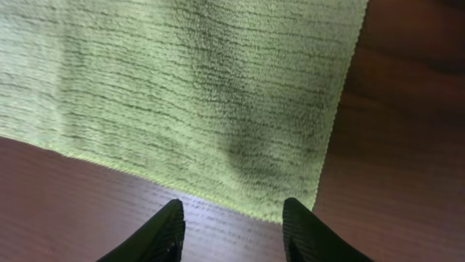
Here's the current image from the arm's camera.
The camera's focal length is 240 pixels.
Aligning with the cloth at [178, 91]. Lateral correction? Vertical correction?
A) right 0.029 metres, then up 0.036 metres B) right 0.029 metres, then down 0.036 metres C) left 0.029 metres, then down 0.036 metres D) left 0.029 metres, then up 0.036 metres
Answer:
D) left 0.029 metres, then up 0.036 metres
The cloth at [178, 91]: how far in front of the fingers, along the direction the hand points?
A) 0.055 metres B) 0.190 metres C) 0.102 metres
Answer:
A) 0.055 metres
